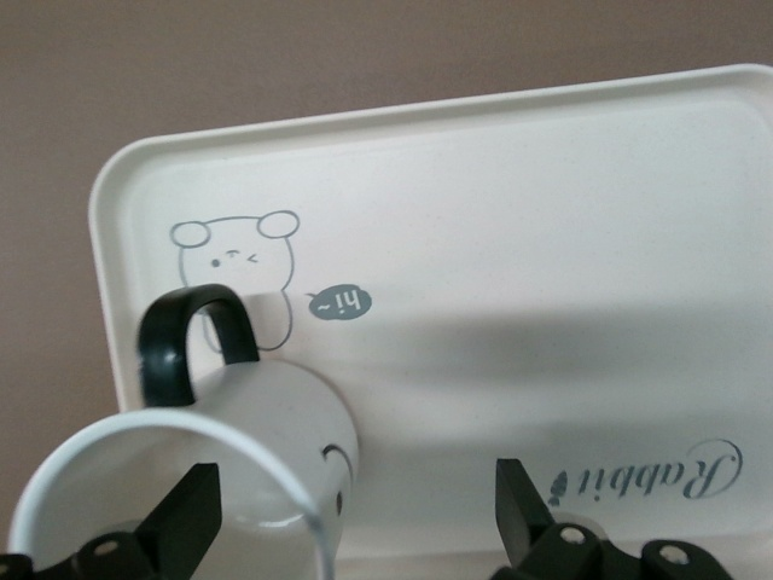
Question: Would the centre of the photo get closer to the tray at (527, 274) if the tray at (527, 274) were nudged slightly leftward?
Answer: yes

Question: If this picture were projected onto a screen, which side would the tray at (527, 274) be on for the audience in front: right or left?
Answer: right

